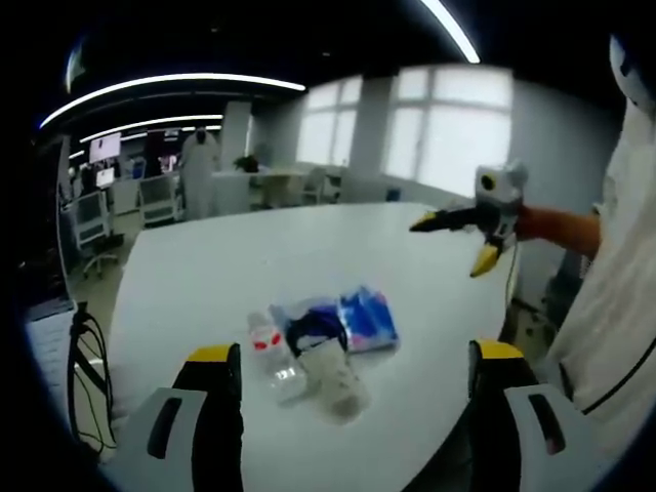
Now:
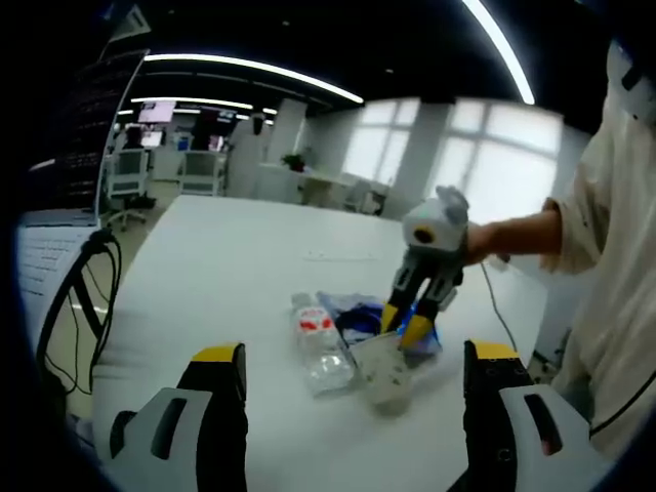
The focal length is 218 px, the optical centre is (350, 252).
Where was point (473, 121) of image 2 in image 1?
[418, 88]
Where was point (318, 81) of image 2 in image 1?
[258, 78]
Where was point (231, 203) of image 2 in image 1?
[189, 228]
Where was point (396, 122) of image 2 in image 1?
[341, 103]
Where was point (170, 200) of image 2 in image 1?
[134, 235]
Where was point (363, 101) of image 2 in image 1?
[306, 88]
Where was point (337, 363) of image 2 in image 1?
[293, 373]
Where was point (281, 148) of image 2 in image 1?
[233, 152]
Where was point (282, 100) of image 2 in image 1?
[226, 104]
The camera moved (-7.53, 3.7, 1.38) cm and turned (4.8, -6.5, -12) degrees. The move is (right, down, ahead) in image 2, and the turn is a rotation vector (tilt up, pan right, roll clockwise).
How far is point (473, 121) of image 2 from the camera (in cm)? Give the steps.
Same point in image 1: (418, 88)
Lens distortion: too large to triangulate
Depth by eye ≈ 225.6 cm
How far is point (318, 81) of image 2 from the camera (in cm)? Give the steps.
Same point in image 1: (258, 78)
Lens distortion: too large to triangulate
Depth by eye ≈ 307.4 cm
